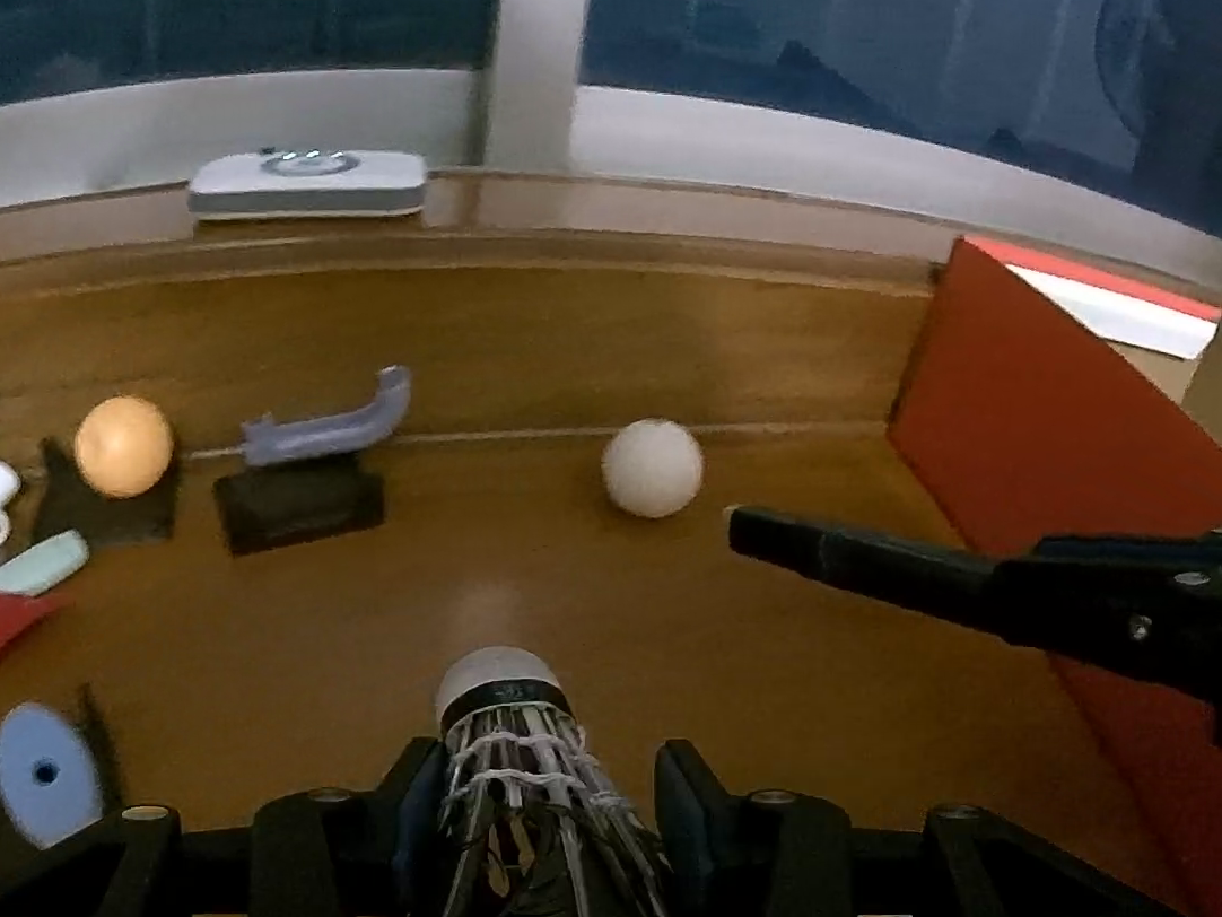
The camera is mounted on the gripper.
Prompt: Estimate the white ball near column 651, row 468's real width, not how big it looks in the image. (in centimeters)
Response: 4.1 cm

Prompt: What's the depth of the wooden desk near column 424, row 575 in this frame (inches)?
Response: 12.2 in

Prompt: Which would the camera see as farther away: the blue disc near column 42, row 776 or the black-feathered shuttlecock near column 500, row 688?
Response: the blue disc

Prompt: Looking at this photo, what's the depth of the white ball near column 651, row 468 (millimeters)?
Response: 330 mm

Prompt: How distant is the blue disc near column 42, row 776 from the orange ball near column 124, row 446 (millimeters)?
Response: 137 mm

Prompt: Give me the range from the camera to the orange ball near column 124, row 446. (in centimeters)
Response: 29.3 cm

